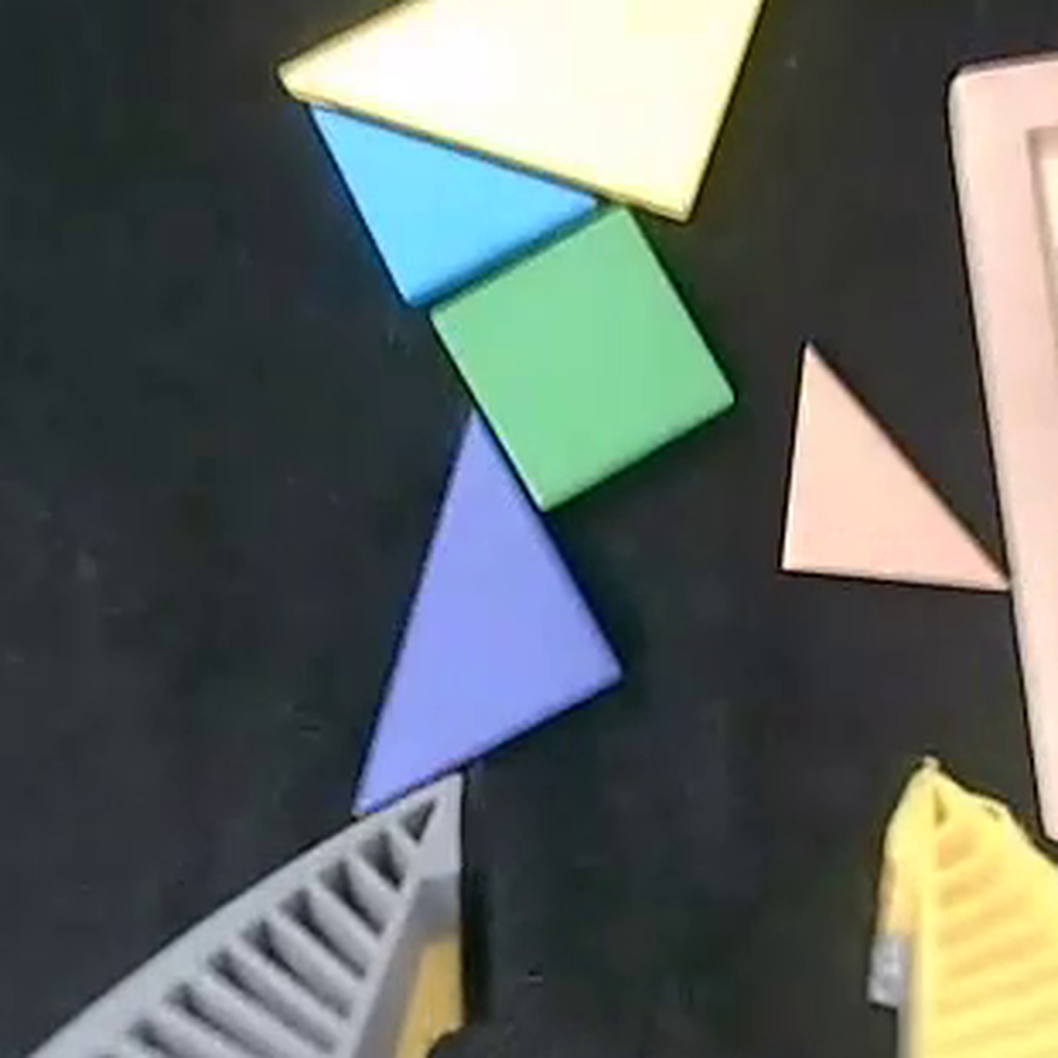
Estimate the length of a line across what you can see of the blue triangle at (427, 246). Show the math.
Actual size ~ 2.5 cm
Edges: (408, 303), (459, 151)
Apparent size = sqrt((459 - 408)**2 + (303 - 151)**2) = 160 px
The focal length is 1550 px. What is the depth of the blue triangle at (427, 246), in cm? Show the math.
Depth = focal length * actual size / apparent size = 1550 * 2.5 / 160 = 24.2 cm
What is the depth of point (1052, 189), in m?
0.24
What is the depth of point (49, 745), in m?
0.26
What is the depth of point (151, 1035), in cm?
9.7
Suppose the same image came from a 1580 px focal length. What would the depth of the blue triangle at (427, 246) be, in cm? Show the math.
Depth = focal length * actual size / apparent size = 1580 * 2.5 / 160 = 24.7 cm
